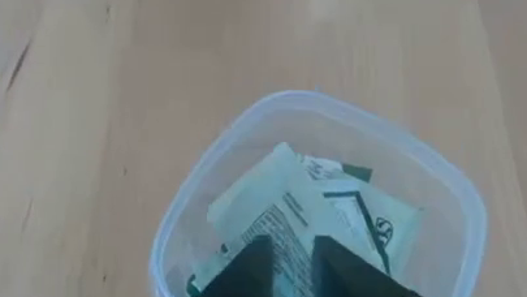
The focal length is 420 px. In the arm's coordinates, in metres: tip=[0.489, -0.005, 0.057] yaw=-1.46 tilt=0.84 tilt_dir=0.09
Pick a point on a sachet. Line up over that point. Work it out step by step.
Sachet: pixel (320, 223)
Where the gripper would land: (285, 285)
Offset right in the picture ~ 0.011 m
Offset up in the picture ~ 0.020 m
Picture right, in the arm's axes = (cos(yaw), sin(yaw)) = (cos(-1.46), sin(-1.46)) = (0.111, -0.994)
Picture up, in the arm's axes = (-sin(yaw), cos(yaw)) = (0.994, 0.111)
Move = offset right * picture right + offset up * picture up = 0.011 * (0.111, -0.994) + 0.020 * (0.994, 0.111) = (0.021, -0.009) m
New position = tip + move = (0.489, -0.005) + (0.021, -0.009) = (0.510, -0.014) m
Distance to move = sqrt(0.021**2 + (-0.009)**2) = 0.023 m
Lined up before the move (within 0.02 m)? 0.023 >= 0.02, so no
